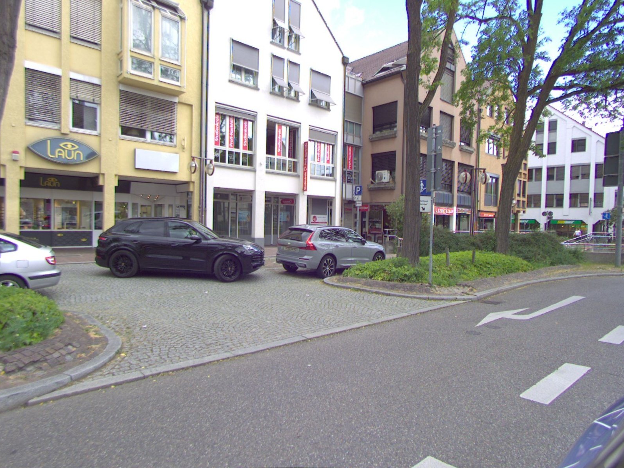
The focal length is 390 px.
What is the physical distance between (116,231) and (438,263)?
917 centimetres

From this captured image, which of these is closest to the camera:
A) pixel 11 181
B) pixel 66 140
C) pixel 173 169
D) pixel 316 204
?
pixel 11 181

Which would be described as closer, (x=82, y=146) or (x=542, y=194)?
(x=82, y=146)

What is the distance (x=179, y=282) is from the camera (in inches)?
398

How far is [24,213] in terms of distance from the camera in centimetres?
1620

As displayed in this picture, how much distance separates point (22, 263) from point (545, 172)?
5693 centimetres

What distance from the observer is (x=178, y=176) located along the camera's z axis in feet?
58.0

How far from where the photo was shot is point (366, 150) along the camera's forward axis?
2817 cm

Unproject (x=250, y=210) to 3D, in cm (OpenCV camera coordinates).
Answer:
(-383, -137, 2377)

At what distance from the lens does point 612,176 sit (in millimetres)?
17469

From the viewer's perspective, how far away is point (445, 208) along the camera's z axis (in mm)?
29314

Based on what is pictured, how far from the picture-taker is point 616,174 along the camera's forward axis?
17.3 meters

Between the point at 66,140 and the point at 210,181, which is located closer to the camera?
the point at 66,140

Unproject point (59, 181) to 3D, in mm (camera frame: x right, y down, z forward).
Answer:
(-10961, -2213, 16337)

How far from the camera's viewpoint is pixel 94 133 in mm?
15176

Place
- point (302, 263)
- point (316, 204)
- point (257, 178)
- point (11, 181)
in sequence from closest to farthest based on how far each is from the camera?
point (302, 263) < point (11, 181) < point (257, 178) < point (316, 204)

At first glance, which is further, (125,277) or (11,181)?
(11,181)

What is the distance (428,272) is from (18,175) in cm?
1429

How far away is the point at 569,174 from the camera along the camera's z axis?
162 feet

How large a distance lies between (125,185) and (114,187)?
0.53 metres

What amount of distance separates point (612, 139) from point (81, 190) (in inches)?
931

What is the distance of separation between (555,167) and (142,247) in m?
57.9

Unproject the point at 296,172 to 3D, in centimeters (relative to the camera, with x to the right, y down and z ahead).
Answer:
(-94, -345, 2269)
